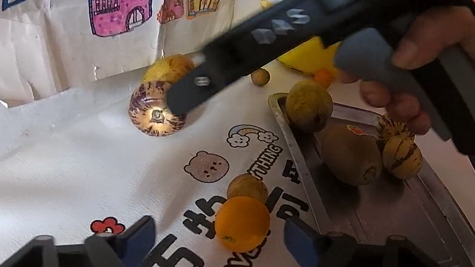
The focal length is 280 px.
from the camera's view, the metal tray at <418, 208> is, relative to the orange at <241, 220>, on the right.
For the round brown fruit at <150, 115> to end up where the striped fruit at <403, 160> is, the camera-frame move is 248 millimeters right, 39 millimeters down and 18 millimeters forward.
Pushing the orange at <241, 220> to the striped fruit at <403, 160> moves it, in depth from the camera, farther
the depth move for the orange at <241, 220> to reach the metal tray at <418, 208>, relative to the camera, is farther
